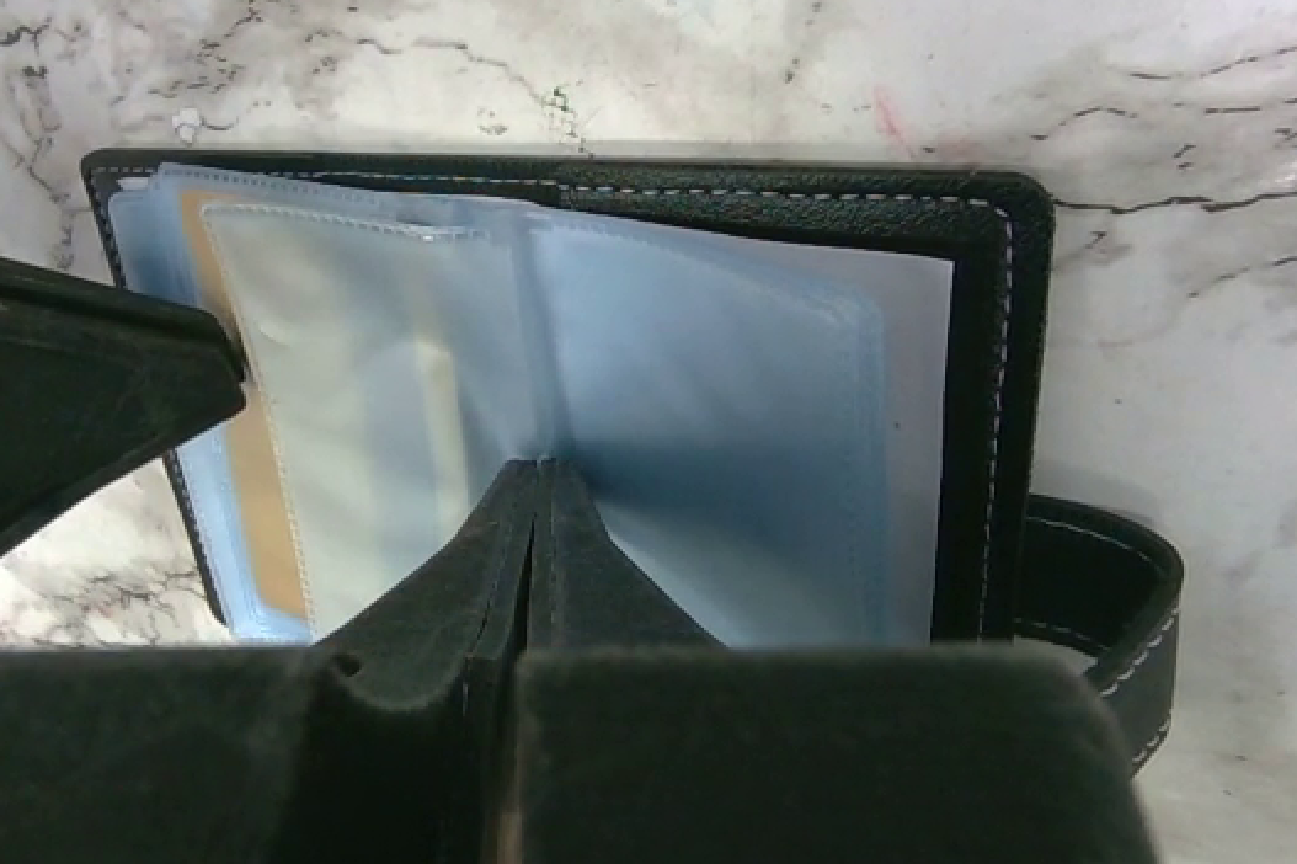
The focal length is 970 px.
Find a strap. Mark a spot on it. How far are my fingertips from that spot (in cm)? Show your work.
Where the fingertips would meet: at (542, 485), depth ≈ 14.9 cm
Strap: at (1098, 574), depth ≈ 11.3 cm
Ahead = object depth − fingertip depth = 11.3 − 14.9 = -3.6 cm
Right of the fingertips ≈ 6.7 cm
Down from the fingertips ≈ 0.6 cm
Distance = √(ahead² + right² + down²) = √((-3.6)² + 6.7² + 0.6²) = 7.6 cm
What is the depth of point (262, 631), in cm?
20.0
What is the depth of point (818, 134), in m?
0.110
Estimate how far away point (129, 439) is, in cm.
15.3
